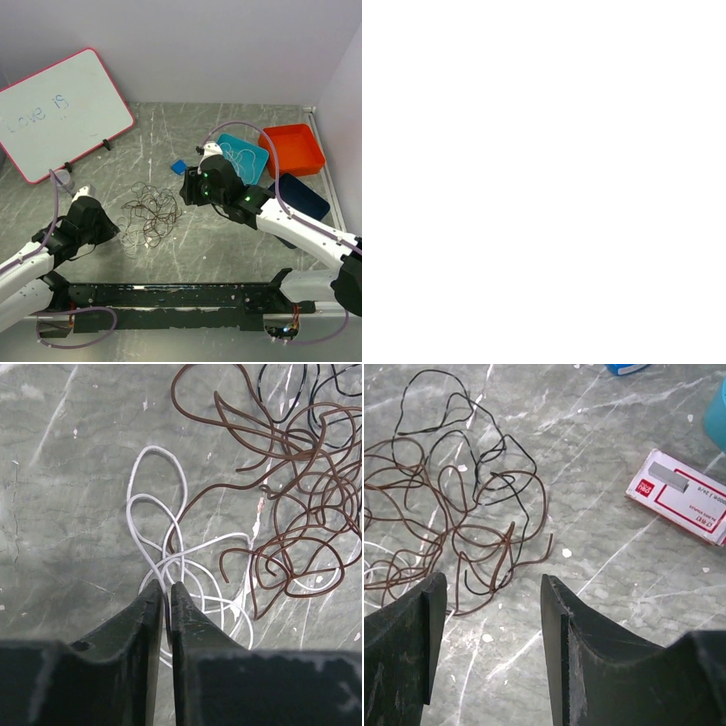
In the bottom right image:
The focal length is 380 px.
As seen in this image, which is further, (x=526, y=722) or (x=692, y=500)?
(x=526, y=722)

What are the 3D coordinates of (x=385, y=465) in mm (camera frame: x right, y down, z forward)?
(-145, -72, 326)

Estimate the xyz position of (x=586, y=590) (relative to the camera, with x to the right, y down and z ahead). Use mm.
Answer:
(30, 34, 291)

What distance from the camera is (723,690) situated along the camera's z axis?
33 mm

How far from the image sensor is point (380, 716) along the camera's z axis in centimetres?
7.0

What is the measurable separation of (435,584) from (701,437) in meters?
0.23

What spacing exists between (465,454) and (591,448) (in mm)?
104

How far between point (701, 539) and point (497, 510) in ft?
0.50

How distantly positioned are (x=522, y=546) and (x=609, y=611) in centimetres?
8.3

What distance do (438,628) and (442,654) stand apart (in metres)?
0.20

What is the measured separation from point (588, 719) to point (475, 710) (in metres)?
0.27

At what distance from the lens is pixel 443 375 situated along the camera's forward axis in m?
0.32

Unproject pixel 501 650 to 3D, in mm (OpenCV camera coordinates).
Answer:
(-36, 85, 304)

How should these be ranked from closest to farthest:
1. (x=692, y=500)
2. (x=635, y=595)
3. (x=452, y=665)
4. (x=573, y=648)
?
(x=573, y=648), (x=692, y=500), (x=635, y=595), (x=452, y=665)

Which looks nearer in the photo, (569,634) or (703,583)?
(569,634)

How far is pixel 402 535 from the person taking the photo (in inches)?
12.69

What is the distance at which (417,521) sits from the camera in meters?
0.32

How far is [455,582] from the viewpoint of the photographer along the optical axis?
1.025 feet

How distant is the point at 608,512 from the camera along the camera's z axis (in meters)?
0.29

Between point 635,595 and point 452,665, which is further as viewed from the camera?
point 452,665

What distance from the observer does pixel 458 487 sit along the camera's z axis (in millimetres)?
312

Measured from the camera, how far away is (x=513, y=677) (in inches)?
11.88

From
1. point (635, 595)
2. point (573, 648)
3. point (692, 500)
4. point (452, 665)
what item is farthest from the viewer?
point (452, 665)
